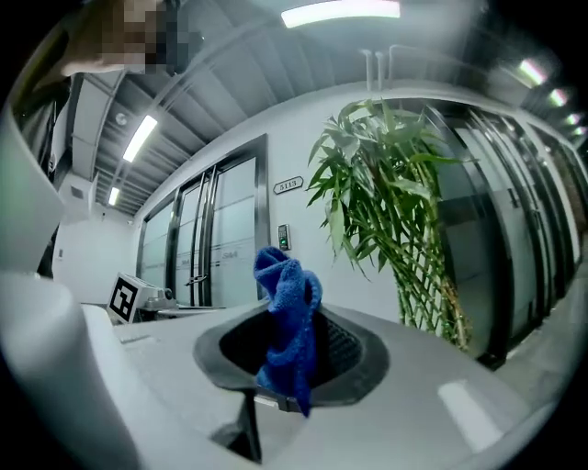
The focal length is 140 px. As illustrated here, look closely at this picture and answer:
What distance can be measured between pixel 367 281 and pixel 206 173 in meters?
2.21

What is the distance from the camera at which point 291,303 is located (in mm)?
80

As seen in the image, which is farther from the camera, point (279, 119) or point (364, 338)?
point (279, 119)

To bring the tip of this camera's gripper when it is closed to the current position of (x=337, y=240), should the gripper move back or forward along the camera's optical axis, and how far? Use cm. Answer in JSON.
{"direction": "forward", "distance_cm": 21.8}

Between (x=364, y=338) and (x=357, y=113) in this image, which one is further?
(x=357, y=113)

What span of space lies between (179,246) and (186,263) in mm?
359

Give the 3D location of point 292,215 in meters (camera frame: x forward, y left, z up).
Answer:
(1.030, 0.024, 0.145)

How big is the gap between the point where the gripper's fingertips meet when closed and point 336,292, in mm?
804

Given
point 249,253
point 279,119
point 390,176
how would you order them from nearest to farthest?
point 390,176 < point 249,253 < point 279,119

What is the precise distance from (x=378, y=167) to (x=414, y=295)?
0.42 meters

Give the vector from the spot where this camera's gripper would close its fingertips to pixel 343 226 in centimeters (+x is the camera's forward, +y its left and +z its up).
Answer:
(22.1, -12.2, 7.3)

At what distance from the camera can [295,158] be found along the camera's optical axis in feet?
3.79

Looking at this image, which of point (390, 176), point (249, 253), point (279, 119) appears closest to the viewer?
point (390, 176)

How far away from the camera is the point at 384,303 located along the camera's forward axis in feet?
2.26

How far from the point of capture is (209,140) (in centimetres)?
192.5

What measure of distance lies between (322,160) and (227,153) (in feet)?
5.22

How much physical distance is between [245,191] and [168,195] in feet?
6.52

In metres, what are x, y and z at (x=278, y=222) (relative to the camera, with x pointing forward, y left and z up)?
(1.056, 0.130, 0.092)

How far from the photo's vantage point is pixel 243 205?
131.5 cm

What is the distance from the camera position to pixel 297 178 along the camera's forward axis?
1094 mm

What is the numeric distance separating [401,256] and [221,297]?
1424 mm

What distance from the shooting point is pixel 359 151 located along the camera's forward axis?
371 millimetres

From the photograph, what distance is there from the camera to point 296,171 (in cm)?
111.7

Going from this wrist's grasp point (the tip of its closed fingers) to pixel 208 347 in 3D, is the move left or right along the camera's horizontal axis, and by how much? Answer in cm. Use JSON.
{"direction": "left", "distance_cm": 3.2}

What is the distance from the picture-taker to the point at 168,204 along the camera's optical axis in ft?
6.64

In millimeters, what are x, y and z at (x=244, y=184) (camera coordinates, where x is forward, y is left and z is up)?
(1381, 542, 529)

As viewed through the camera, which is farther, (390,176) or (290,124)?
(290,124)
